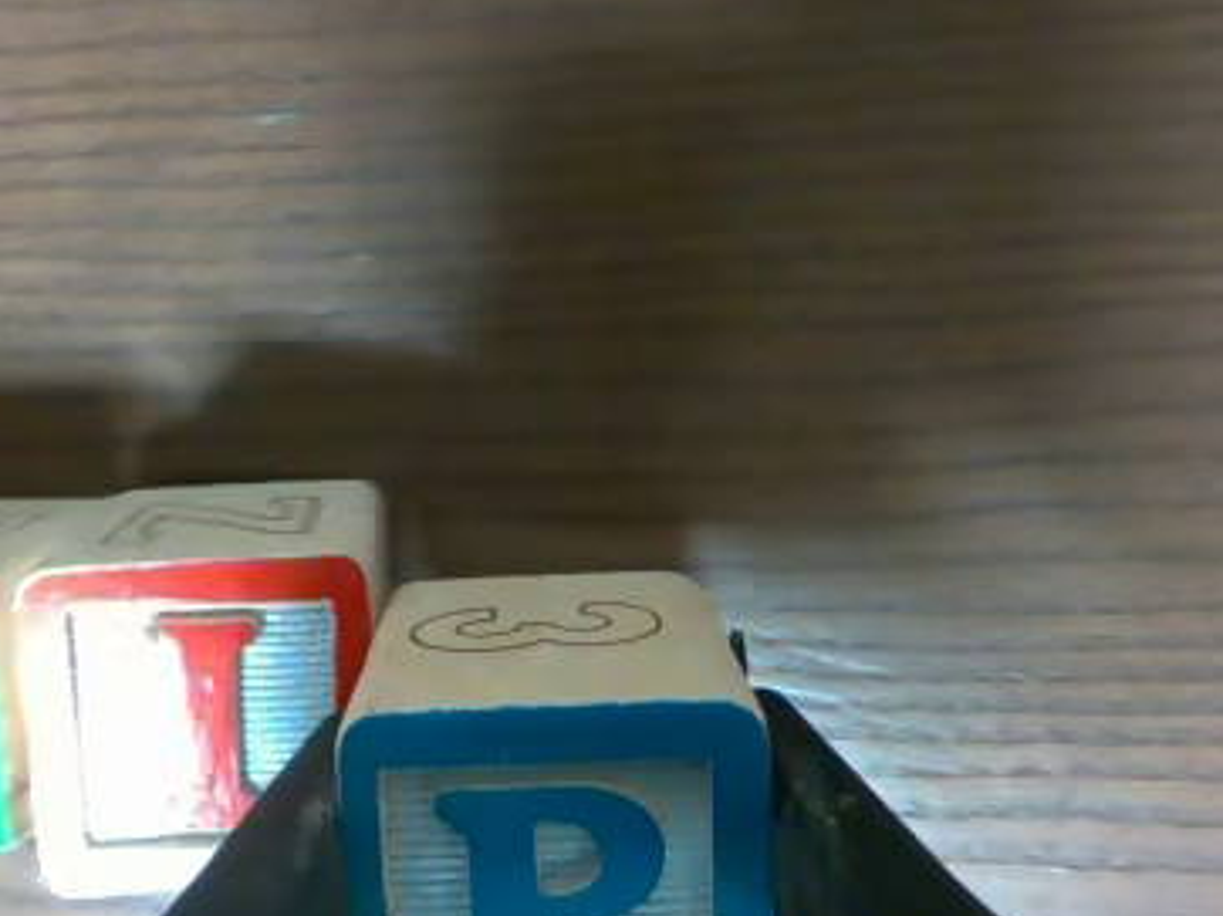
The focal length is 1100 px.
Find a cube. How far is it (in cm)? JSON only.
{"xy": [555, 741], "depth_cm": 7.5}
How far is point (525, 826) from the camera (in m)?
0.075
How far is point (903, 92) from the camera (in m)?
0.113
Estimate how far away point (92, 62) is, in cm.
12.2
